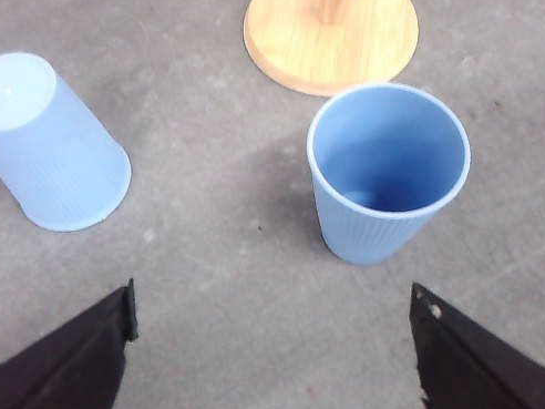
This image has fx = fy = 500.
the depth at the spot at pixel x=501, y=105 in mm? 403
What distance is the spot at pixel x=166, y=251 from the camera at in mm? 360
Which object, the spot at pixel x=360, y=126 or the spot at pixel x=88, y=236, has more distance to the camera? spot at pixel x=88, y=236
